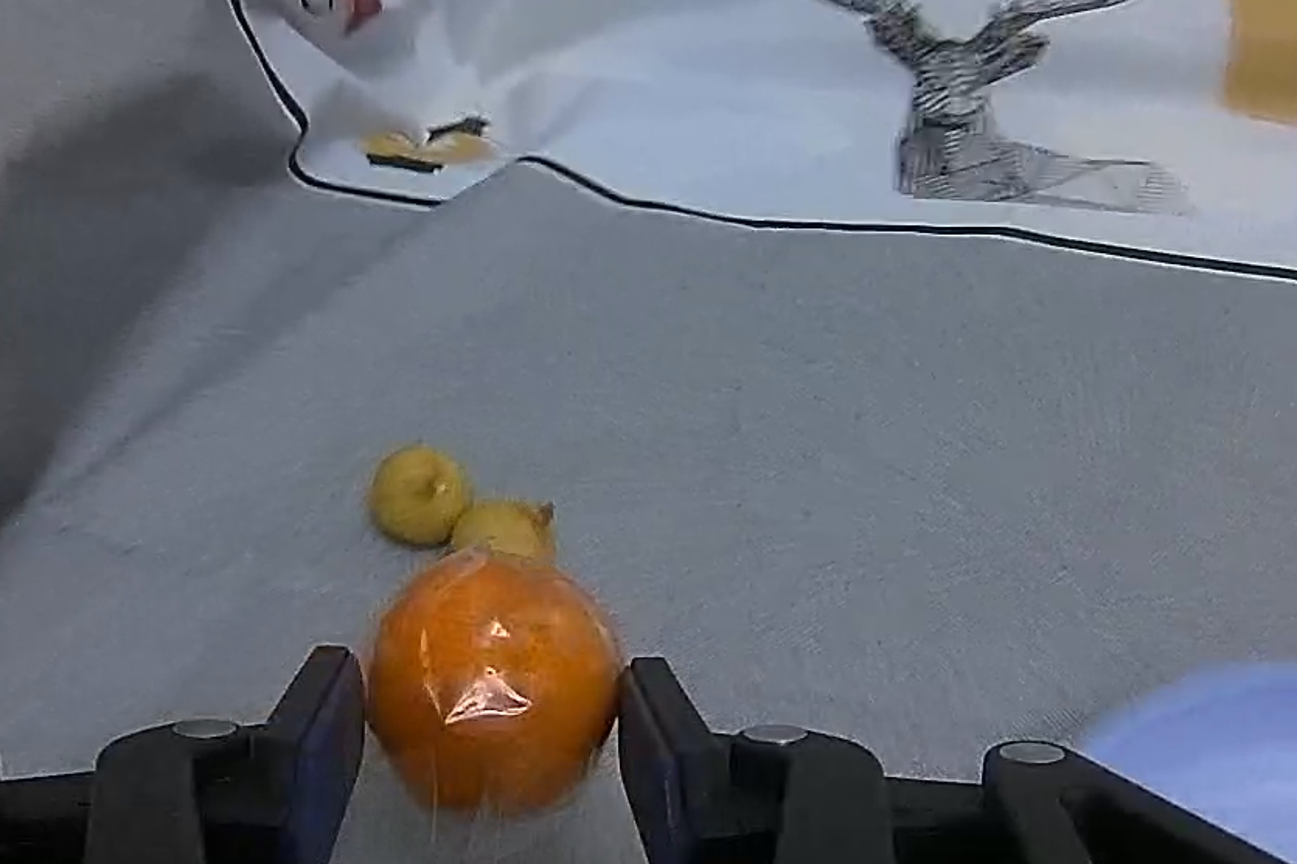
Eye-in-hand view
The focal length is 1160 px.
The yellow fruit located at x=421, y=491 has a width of 2.6cm.
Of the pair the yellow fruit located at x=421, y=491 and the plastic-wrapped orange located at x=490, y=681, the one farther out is the yellow fruit.
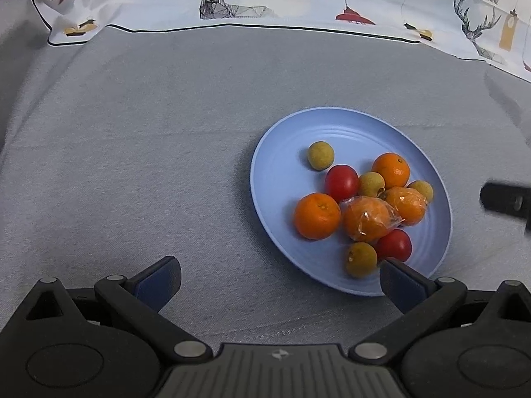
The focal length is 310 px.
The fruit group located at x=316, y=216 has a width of 3.8cm.
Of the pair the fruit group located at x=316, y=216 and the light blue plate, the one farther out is the light blue plate.
